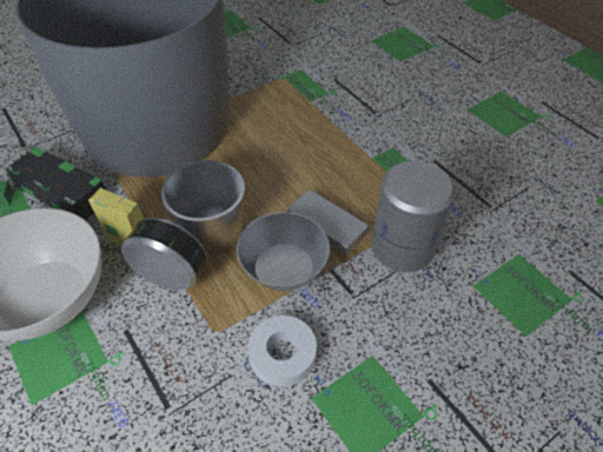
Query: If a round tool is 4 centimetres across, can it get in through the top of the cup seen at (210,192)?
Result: Yes
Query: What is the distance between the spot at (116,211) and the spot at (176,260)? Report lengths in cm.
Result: 10
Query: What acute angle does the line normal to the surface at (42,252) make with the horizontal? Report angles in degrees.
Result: 42
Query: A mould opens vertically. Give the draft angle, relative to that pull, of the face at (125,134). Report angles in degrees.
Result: 5
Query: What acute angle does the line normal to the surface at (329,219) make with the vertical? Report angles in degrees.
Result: 0
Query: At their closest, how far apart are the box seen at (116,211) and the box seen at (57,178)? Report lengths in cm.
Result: 4
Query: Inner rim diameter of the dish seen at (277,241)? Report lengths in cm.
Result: 10
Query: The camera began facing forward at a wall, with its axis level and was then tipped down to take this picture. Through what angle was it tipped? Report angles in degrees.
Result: 51
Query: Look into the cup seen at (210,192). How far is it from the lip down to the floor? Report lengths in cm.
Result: 7
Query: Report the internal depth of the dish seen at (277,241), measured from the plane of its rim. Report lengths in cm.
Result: 4
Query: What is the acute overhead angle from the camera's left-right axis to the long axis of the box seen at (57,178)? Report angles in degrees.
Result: 31
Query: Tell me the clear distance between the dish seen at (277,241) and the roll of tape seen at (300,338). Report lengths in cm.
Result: 3
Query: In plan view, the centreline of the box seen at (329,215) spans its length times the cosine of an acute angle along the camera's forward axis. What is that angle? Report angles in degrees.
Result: 51
